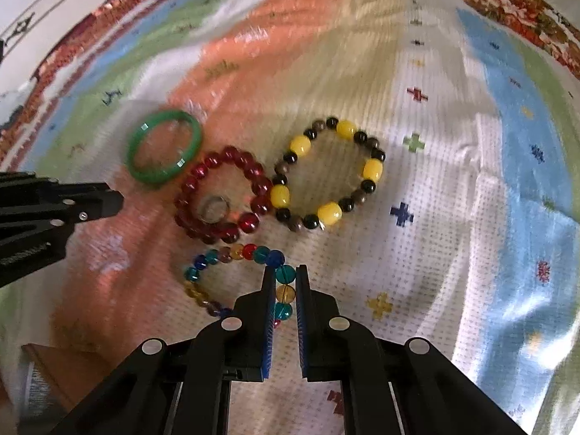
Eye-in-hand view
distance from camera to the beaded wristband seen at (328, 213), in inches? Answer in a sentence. The depth of the beaded wristband seen at (328, 213) is 5.9 inches.
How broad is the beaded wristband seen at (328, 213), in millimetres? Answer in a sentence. In reality, the beaded wristband seen at (328, 213) is 60 millimetres wide.
